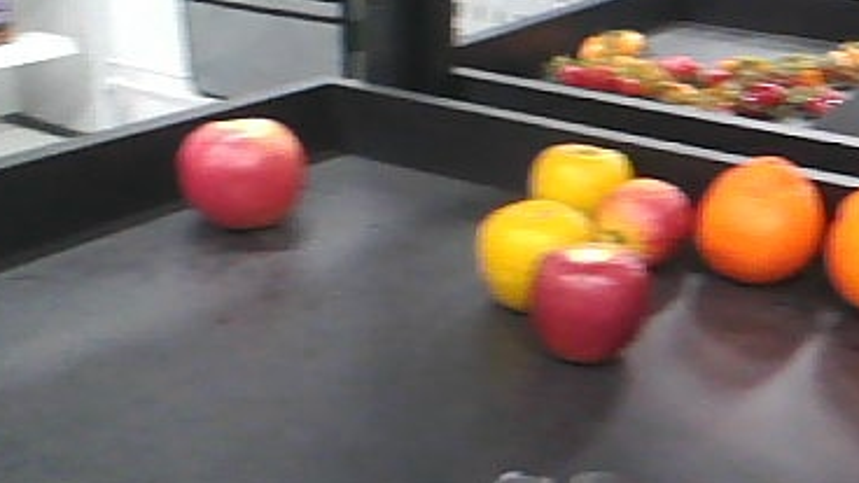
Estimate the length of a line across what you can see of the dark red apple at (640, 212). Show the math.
Actual size ≈ 6.9 cm
Opposite edges: (609, 194), (685, 239)
Apparent size = √((685 - 609)² + (239 - 194)²) = 88 px
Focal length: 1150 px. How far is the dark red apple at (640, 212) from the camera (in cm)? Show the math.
Depth = focal length × actual size / apparent size = 1150 × 6.9 / 88 = 90.2 cm
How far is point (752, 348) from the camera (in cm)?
78.8
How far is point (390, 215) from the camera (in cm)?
99.7
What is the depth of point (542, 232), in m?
0.80
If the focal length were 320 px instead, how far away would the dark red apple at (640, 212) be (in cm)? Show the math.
Depth = focal length × actual size / apparent size = 320 × 6.9 / 88 = 25.1 cm
